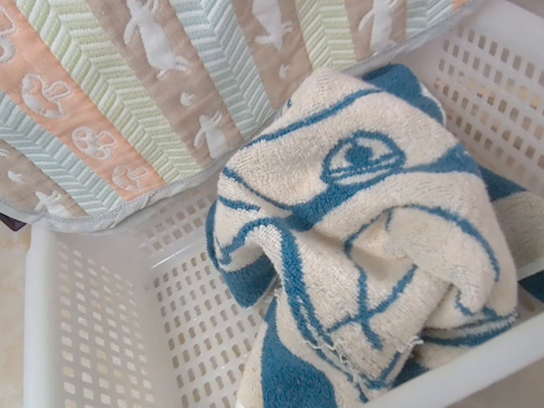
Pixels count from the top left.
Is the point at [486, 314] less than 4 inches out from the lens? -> No
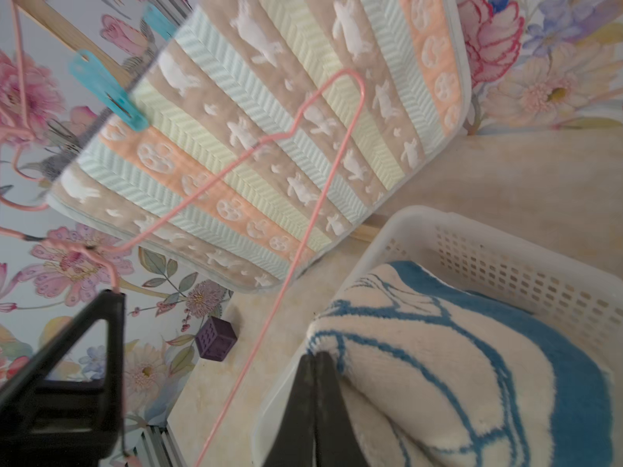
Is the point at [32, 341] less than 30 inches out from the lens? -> Yes
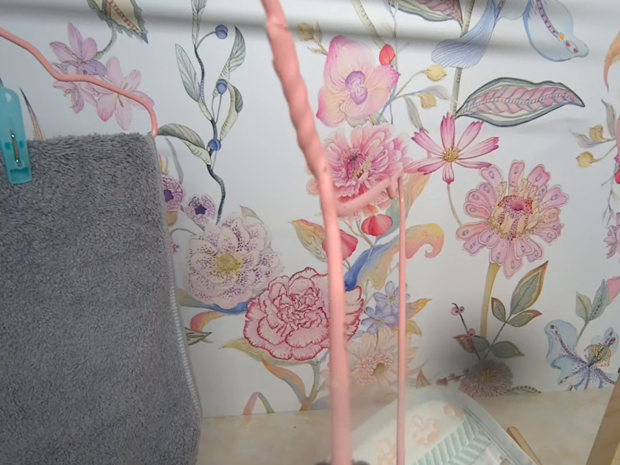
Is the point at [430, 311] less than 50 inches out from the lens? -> Yes
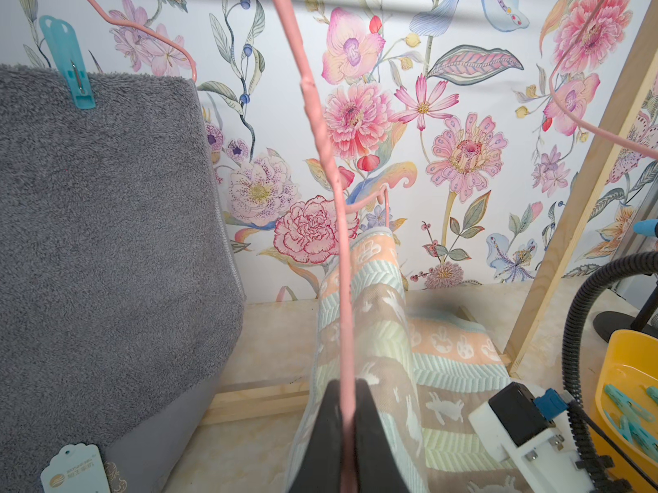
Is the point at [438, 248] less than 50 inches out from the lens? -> Yes
